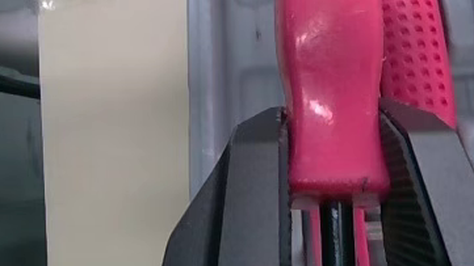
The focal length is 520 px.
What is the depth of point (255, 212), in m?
0.066
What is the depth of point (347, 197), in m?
0.086
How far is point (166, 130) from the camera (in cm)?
18.1
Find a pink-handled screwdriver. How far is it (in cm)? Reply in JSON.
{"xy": [328, 59], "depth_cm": 9.2}
